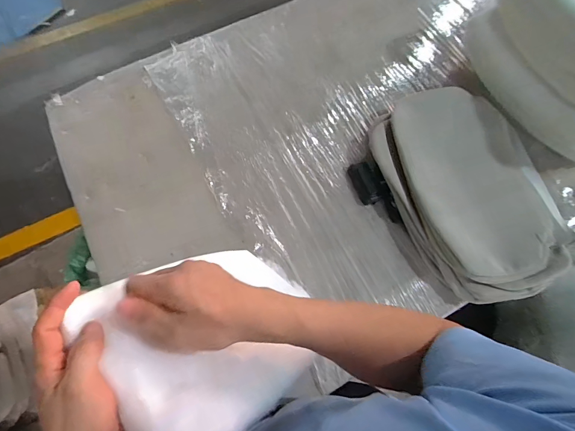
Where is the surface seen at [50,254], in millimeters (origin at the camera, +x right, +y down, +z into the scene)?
(-1082, 180, 1556)

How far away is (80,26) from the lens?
2178mm

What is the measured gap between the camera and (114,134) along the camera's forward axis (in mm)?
852

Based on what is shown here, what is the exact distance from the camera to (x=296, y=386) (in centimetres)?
65.8

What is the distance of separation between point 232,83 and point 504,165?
2.379ft

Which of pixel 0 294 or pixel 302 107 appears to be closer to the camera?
pixel 302 107

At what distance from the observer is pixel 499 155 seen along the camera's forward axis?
0.791 metres

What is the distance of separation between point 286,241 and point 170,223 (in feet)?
0.918

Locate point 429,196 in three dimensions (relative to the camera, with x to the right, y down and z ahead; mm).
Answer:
(306, -41, 726)

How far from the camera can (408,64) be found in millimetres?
991

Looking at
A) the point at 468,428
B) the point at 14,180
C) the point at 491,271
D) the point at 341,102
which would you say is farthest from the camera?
the point at 14,180

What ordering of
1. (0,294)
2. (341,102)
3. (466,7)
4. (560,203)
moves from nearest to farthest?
1. (560,203)
2. (341,102)
3. (466,7)
4. (0,294)

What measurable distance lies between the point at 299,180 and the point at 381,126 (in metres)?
0.245

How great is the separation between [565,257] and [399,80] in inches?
23.43

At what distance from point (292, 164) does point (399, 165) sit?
25.5cm

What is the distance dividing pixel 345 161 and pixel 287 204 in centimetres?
18.6

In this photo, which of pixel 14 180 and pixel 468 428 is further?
pixel 14 180

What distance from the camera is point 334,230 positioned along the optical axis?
2.555 ft

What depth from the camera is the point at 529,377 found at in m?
0.264

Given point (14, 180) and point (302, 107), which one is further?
point (14, 180)

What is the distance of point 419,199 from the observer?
740mm

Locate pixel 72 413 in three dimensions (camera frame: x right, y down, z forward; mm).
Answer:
(-173, 160, 275)

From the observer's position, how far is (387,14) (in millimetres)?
1224
